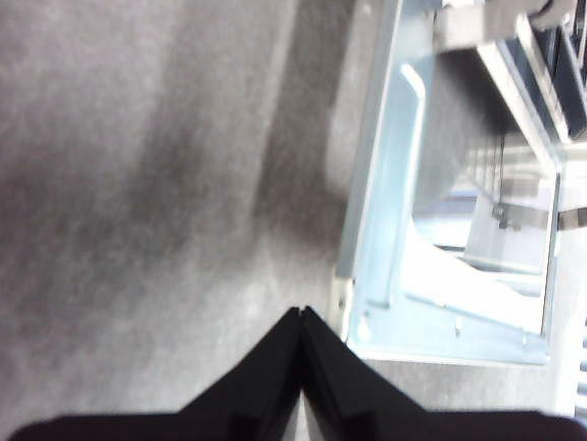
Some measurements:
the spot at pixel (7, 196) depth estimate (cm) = 10.2
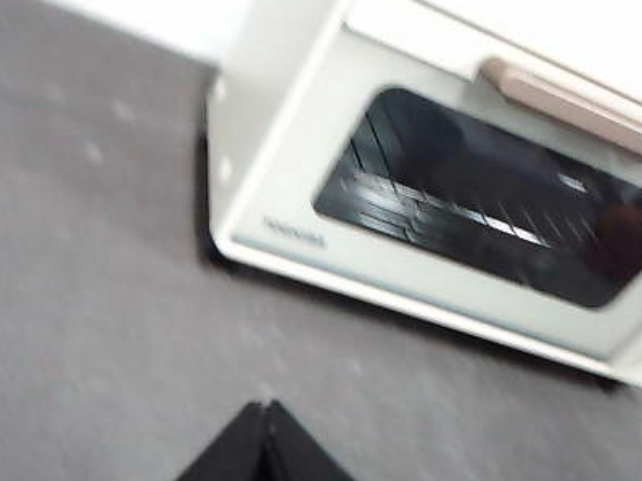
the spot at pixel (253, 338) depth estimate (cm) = 41.3
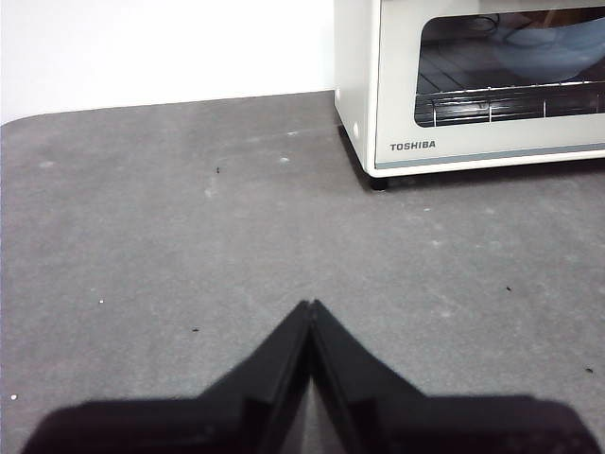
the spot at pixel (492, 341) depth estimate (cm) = 26.3
